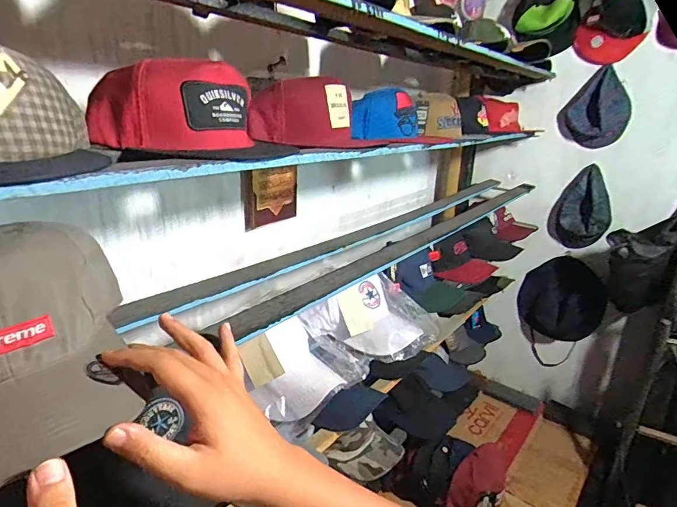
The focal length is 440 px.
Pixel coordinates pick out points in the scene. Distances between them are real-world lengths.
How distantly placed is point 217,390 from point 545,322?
1444 mm

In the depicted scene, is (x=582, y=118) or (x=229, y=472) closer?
(x=229, y=472)

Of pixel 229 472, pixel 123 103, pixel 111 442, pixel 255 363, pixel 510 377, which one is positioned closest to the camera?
pixel 111 442

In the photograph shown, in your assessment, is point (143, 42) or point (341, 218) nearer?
point (143, 42)

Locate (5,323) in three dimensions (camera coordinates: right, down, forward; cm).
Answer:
(-23.0, 4.8, 30.4)

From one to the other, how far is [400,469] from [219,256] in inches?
29.05

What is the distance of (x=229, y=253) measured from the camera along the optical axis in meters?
0.935

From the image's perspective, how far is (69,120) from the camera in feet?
1.309

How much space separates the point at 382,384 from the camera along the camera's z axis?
964mm

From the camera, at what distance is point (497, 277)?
60.42 inches

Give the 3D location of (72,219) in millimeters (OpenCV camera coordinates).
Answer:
(-408, -52, 676)

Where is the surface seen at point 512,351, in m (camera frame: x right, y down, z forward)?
(0.649, 0.364, 1.643)

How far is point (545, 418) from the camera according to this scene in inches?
59.21

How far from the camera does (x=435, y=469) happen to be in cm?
114.0

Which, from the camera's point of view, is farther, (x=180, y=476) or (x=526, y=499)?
(x=526, y=499)

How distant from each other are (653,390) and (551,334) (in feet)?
1.438

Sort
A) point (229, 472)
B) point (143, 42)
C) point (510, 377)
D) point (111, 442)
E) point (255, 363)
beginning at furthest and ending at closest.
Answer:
point (510, 377), point (143, 42), point (255, 363), point (229, 472), point (111, 442)

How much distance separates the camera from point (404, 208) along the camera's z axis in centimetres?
146.1

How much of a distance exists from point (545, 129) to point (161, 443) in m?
1.447

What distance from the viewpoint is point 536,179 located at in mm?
1450

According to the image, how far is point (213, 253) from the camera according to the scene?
2.969 feet

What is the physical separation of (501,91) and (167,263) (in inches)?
45.97

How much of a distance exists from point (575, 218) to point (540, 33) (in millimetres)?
614
